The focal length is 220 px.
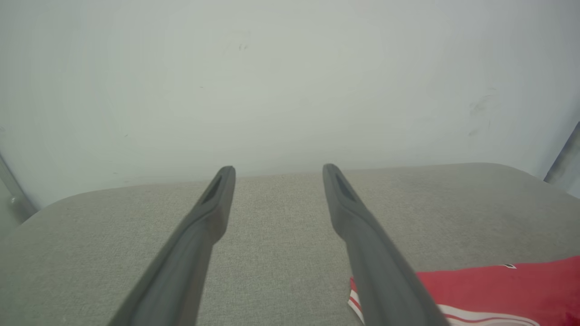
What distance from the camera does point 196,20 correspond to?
1.594ft

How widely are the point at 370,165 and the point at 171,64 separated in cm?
63.3

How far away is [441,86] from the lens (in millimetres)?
639

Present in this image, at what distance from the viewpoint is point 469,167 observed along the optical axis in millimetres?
531

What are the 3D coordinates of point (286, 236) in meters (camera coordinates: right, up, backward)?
(-0.004, -0.118, -0.318)

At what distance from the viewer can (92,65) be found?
491mm

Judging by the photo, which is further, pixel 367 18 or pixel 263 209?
pixel 367 18

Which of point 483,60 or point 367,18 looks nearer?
point 367,18

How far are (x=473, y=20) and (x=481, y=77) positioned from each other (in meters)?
0.171

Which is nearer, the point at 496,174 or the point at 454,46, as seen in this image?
the point at 496,174

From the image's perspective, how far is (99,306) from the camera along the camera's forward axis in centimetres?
22.5

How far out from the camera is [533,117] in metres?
0.735

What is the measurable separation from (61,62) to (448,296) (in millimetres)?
830

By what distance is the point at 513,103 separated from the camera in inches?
27.55

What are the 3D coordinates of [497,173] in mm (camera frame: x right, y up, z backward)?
(496, -45, -503)

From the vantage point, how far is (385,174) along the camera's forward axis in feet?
1.617

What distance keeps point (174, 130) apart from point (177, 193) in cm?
22.7

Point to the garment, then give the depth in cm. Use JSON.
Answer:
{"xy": [498, 290], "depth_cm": 23.9}
